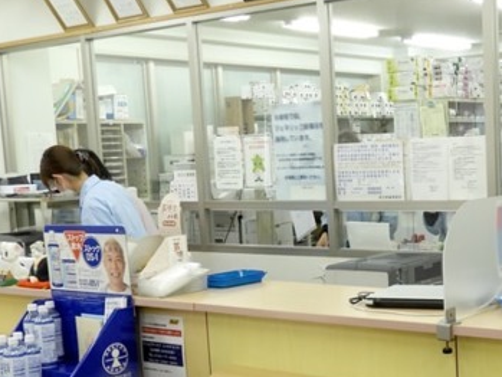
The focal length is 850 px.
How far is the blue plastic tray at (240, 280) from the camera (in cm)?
309.7
